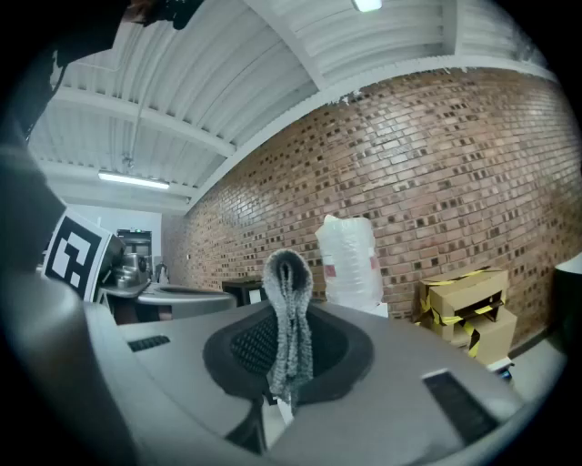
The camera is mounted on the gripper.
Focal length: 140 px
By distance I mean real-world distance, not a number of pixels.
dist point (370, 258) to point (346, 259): 10.9 centimeters.
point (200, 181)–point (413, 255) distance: 336.7 centimeters.
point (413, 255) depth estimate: 63.3 centimeters.
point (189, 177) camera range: 229.5 centimeters.
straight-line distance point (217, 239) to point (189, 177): 163.5 centimeters.
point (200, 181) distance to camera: 245.3 centimeters.
